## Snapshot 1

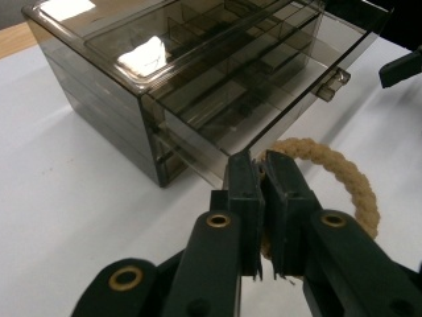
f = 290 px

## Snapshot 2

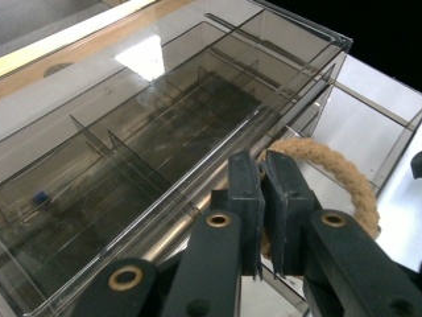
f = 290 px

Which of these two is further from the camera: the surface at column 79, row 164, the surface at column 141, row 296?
The surface at column 79, row 164
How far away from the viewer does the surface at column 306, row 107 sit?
206 millimeters
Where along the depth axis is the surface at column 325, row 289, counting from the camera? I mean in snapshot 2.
69 millimeters
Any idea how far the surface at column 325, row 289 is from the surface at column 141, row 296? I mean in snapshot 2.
44 millimeters
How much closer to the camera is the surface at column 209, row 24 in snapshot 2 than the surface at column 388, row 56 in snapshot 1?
103 millimeters
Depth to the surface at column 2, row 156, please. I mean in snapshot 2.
196 millimeters
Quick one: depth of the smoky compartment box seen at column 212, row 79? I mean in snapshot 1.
214 millimeters
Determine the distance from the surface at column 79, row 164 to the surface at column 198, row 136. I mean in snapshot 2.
105 millimeters
